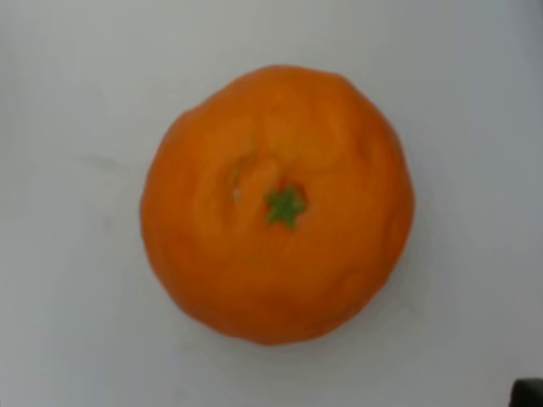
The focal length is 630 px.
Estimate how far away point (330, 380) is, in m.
0.219
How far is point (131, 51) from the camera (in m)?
0.205
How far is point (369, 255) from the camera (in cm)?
15.9
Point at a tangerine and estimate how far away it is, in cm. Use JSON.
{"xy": [277, 204], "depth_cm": 15.4}
